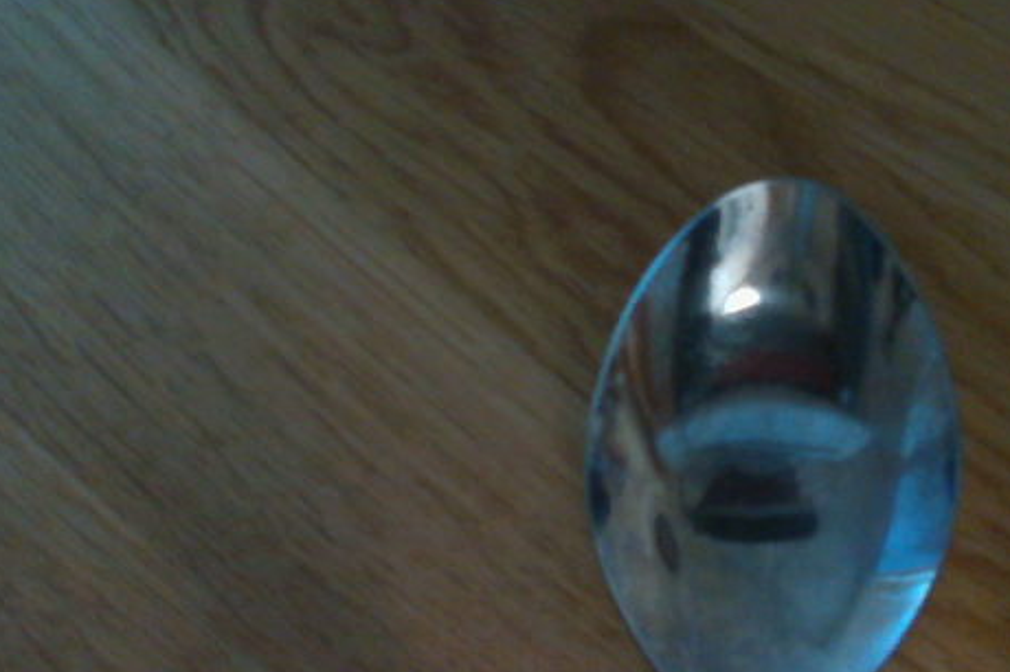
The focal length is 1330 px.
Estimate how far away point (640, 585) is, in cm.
15.5
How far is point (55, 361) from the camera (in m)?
0.180
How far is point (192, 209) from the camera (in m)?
0.184
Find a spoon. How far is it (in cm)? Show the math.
Pixel: (773, 460)
Edges: (598, 540), (947, 540)
Span in pixels = 947 − 598 = 349 px
Actual span ≈ 4.0 cm
Distance from the camera = focal length × actual span / span in pixels = 1330 × 4.0 / 349 = 15.2 cm
